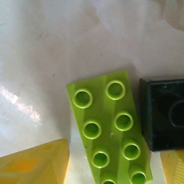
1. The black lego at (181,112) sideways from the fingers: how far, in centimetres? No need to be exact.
It comes to 3 centimetres right.
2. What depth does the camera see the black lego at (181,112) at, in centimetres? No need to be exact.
It's roughly 7 centimetres from the lens.
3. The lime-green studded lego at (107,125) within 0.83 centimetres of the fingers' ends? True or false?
false
